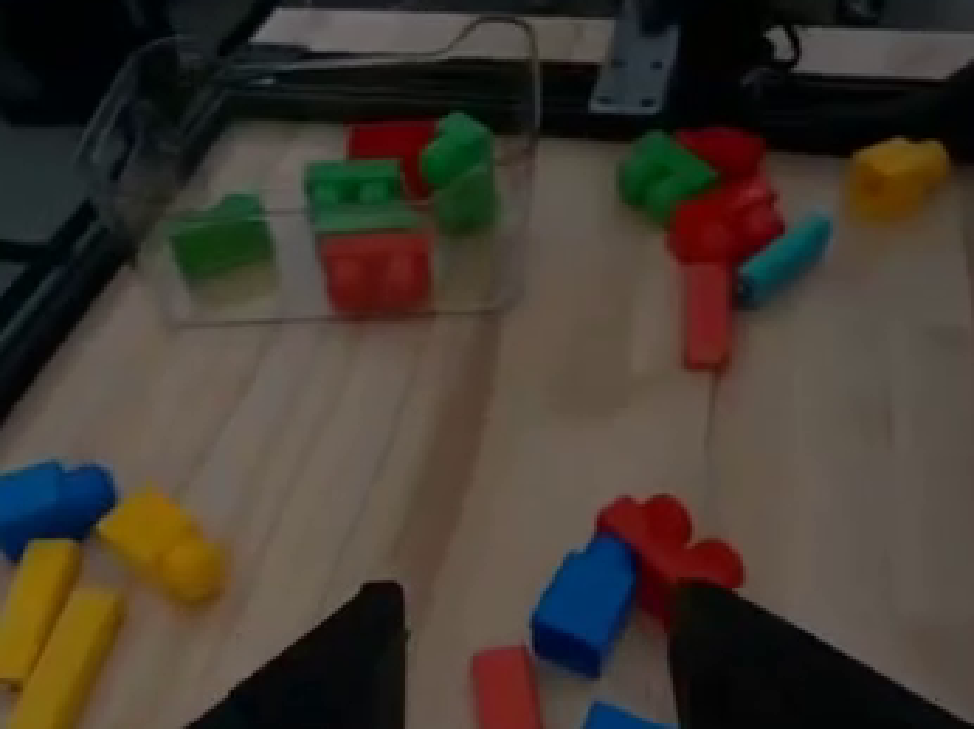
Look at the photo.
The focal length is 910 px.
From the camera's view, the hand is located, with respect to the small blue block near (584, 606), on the left.
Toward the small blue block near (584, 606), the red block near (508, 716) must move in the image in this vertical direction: up.
